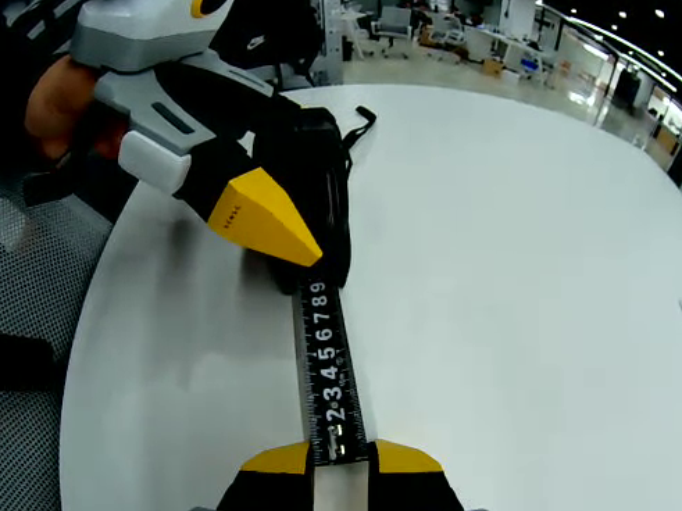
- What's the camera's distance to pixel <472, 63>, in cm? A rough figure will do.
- Roughly 329 cm from the viewpoint.
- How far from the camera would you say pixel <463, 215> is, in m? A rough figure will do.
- I'd say 0.20 m.
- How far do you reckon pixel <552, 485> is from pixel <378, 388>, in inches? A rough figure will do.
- About 5 in apart.
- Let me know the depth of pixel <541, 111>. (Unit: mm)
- Maybe 385 mm.
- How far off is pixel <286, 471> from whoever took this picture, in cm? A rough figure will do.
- It's 7 cm away.
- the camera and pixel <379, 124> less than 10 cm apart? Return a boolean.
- false
